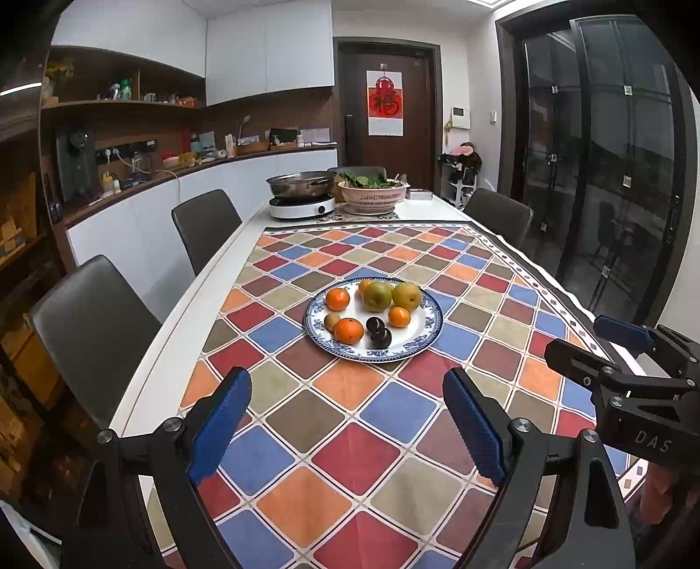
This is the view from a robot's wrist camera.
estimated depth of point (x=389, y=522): 177 millimetres
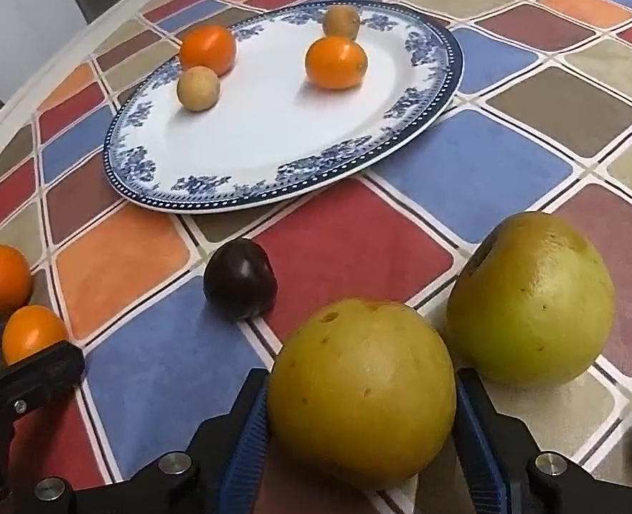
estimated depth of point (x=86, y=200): 237 millimetres
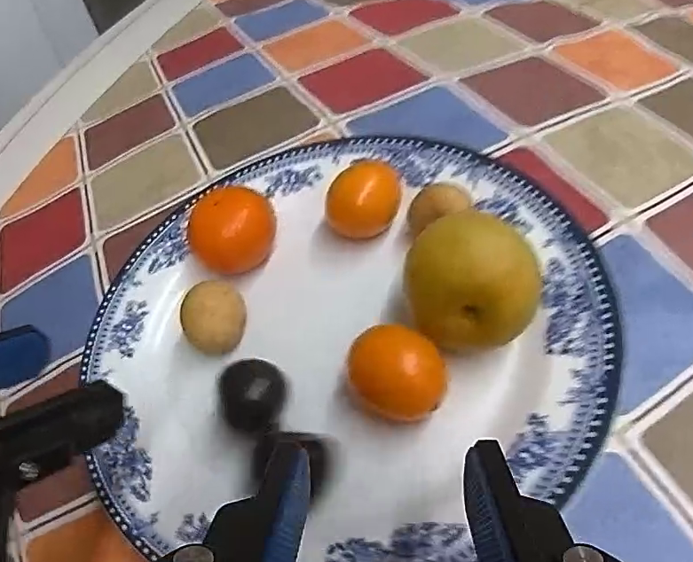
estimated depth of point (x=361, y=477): 174 millimetres
